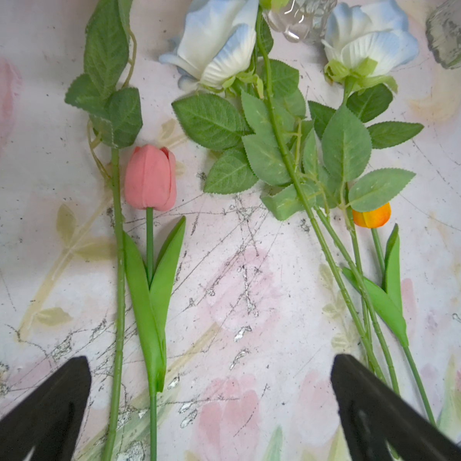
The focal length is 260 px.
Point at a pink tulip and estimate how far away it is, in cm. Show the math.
Position in the image: (150, 186)
Endpoints: (125, 174), (175, 179)
Apparent size = √((175 - 125)² + (179 - 174)²) = 50 px
Real size ≈ 3.3 cm
Distance from the camera = focal length × real size / apparent size = 260 × 3.3 / 50 = 17.2 cm
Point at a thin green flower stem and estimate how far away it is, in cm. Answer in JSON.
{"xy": [281, 143], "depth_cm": 21.6}
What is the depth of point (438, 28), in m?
0.32
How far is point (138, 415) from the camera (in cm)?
19.1
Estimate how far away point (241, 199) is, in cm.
23.1
